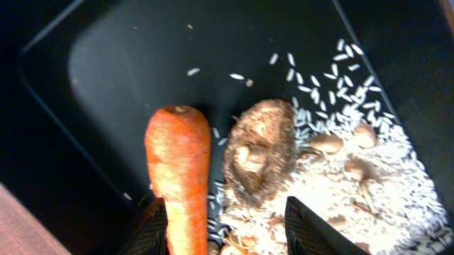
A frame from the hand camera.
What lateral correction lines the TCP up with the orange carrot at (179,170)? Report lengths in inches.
0.9 in to the left
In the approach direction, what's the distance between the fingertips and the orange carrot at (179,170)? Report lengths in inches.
Approximately 0.7 in
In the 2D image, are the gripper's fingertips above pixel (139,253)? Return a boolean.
True
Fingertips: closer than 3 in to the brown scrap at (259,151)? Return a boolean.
True
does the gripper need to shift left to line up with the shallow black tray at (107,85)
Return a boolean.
True
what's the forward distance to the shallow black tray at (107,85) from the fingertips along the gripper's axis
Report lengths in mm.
Approximately 59 mm
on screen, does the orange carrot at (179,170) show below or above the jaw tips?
Above
